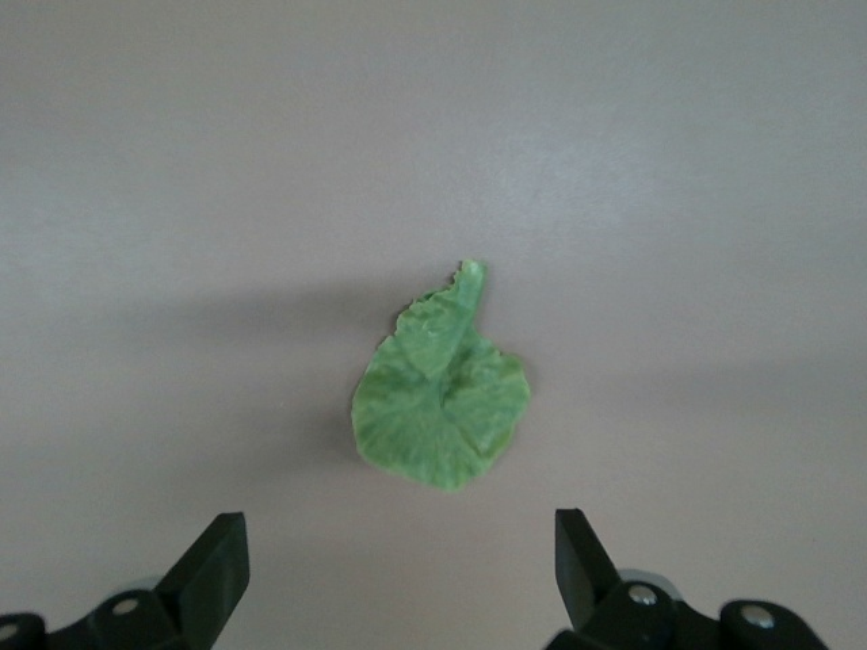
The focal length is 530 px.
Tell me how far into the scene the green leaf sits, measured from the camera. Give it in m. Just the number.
0.351
